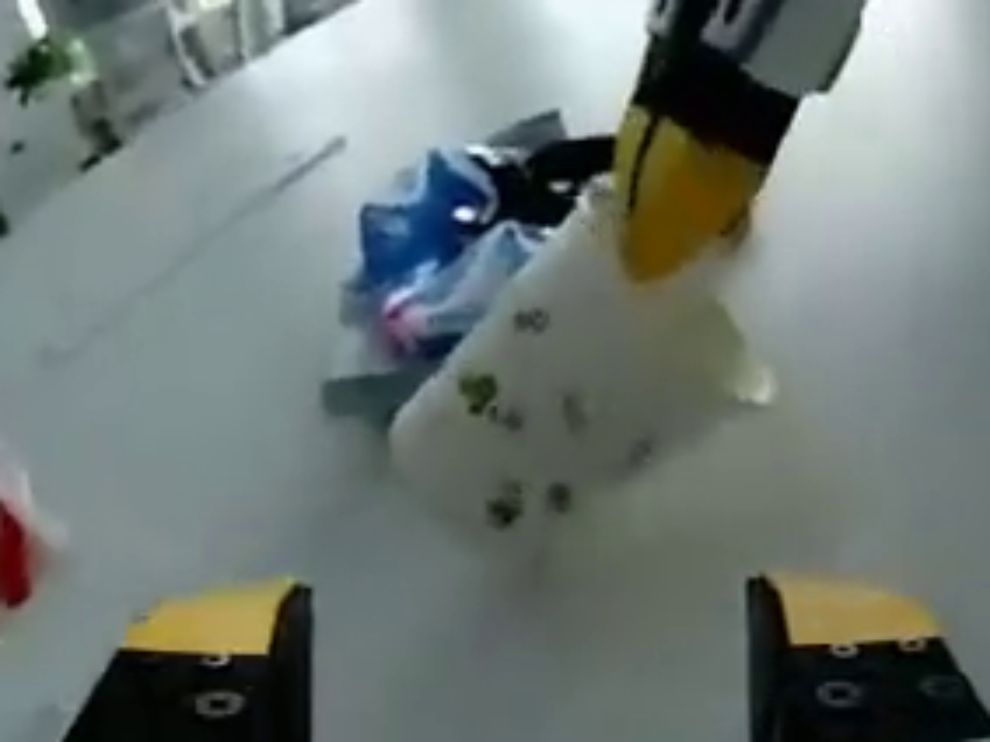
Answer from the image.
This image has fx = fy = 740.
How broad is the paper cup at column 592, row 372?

Roughly 5.1 centimeters.

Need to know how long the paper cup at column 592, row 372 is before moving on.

Roughly 9.0 centimeters.

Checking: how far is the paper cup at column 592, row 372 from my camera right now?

Roughly 15.8 centimeters.

